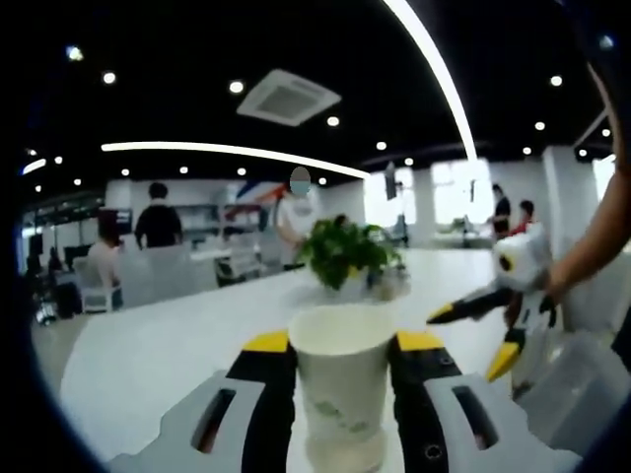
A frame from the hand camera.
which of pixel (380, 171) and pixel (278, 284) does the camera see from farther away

Pixel (380, 171).

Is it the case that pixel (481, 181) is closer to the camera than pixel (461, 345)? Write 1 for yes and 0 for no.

0

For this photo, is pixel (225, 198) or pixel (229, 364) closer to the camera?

Pixel (229, 364).

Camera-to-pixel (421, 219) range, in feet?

Roughly 17.0 ft.

